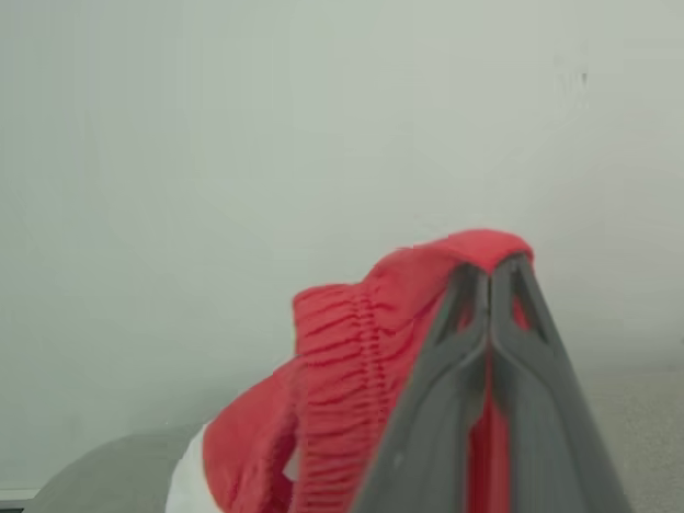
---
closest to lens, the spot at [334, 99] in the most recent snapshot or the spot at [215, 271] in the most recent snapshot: spot at [334, 99] in the most recent snapshot
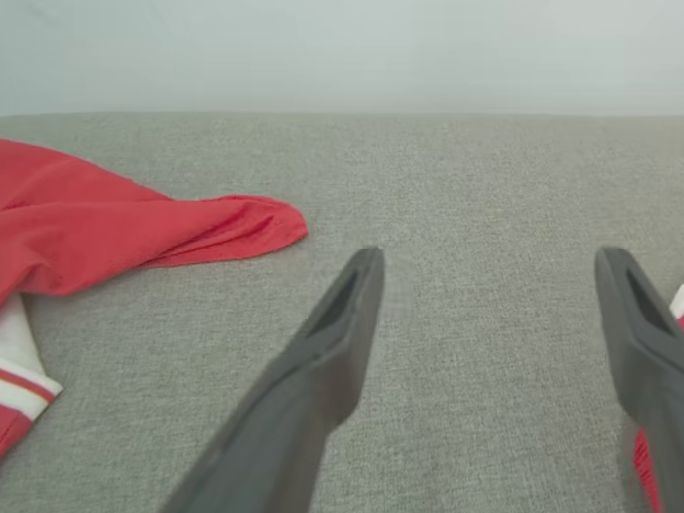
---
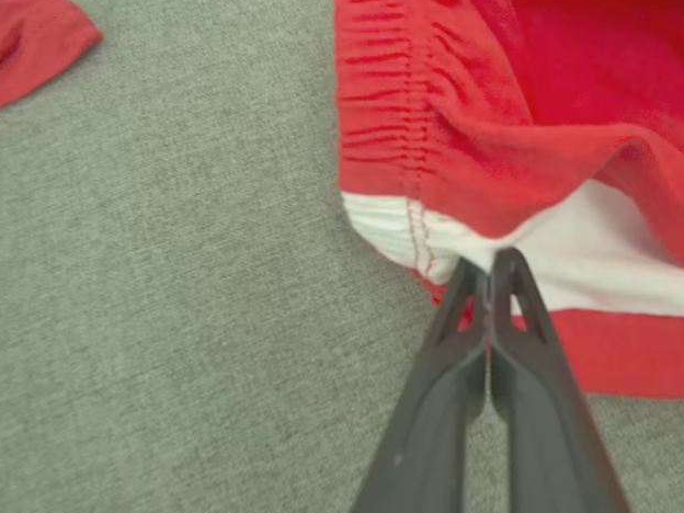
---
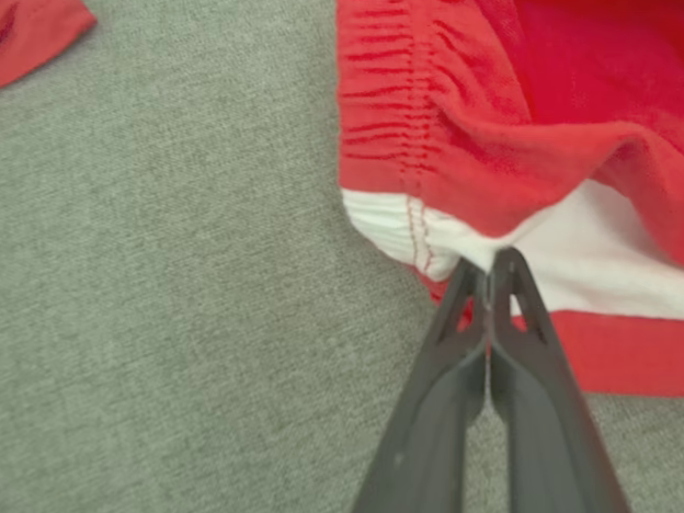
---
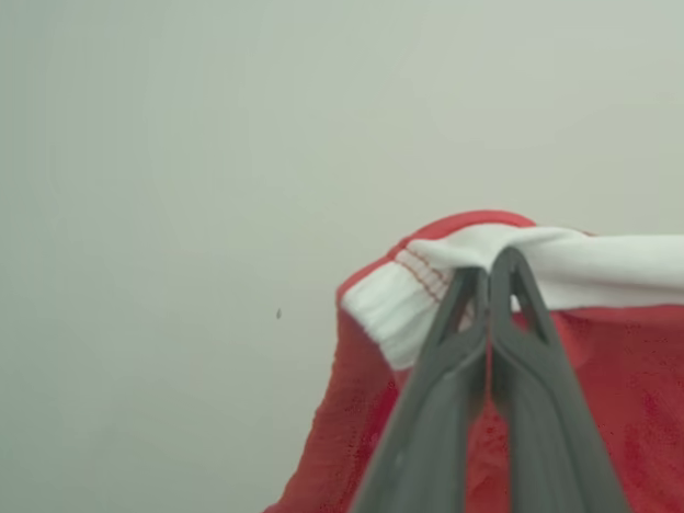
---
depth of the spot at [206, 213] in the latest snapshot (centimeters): 40.4
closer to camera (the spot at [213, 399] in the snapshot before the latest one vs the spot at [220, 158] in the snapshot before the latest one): spot at [213, 399] in the snapshot before the latest one
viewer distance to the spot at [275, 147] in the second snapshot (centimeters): 37.3
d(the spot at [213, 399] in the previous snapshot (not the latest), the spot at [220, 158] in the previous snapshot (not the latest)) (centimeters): 6.3
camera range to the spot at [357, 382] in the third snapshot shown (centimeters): 13.3
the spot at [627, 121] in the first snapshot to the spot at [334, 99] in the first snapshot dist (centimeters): 25.1
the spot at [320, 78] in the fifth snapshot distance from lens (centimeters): 39.4
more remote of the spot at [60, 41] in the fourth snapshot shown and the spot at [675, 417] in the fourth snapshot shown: spot at [60, 41] in the fourth snapshot shown
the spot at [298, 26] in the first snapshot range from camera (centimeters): 42.3
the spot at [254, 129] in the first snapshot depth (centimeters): 48.1
